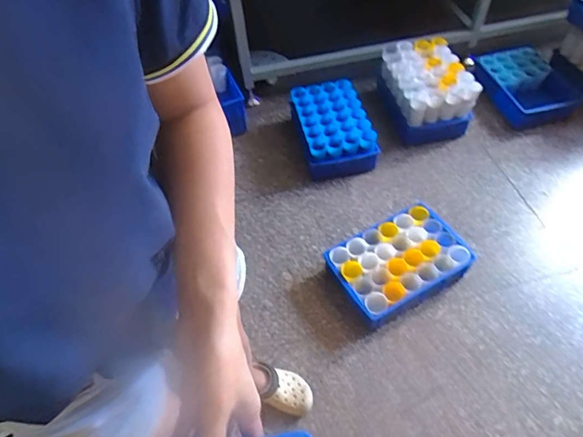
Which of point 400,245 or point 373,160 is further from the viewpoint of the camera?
point 373,160

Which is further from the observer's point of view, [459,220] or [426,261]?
[459,220]

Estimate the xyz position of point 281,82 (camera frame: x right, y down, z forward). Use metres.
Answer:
(-0.048, -0.613, 1.937)

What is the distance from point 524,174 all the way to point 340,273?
779 millimetres

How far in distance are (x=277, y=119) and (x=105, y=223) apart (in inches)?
64.75

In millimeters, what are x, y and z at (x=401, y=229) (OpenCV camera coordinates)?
(343, 33, 1341)

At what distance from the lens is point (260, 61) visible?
75.81 inches

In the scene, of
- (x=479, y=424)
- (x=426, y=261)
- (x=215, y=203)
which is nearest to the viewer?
(x=215, y=203)

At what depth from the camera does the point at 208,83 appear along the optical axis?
0.394m

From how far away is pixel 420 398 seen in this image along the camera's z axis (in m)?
1.145

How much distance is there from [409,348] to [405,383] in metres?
0.101

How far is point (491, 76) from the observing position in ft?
5.681

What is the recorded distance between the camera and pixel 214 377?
0.321m

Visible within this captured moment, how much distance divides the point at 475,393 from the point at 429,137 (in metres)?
0.911

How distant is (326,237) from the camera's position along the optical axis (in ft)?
4.811

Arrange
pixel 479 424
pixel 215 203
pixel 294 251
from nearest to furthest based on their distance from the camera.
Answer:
pixel 215 203 → pixel 479 424 → pixel 294 251

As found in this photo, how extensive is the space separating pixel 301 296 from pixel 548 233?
0.804m

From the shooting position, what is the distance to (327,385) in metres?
1.191

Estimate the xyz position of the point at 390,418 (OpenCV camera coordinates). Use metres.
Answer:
(0.258, 0.523, 1.128)

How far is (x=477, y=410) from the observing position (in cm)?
111.6

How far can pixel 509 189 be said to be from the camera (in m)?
1.493

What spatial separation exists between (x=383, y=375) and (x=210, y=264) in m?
0.976

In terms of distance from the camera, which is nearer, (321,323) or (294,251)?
(321,323)
